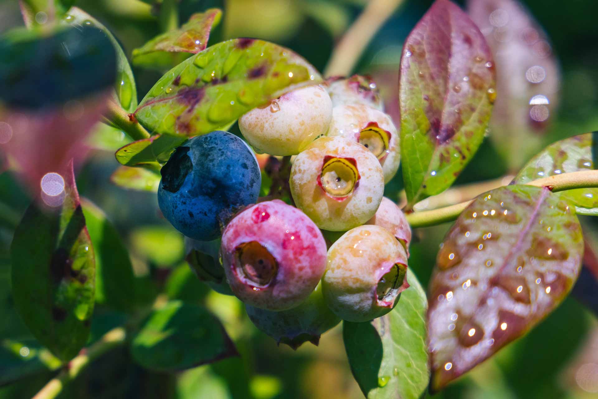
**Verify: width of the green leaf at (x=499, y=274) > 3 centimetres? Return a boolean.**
False

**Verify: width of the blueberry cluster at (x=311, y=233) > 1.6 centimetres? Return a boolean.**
True

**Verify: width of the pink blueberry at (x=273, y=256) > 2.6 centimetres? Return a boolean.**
False

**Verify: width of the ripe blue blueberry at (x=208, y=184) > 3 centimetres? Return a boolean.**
False

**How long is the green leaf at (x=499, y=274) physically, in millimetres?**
Maybe 29 millimetres.

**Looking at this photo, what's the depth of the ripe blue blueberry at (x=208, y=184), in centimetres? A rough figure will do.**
9 centimetres.

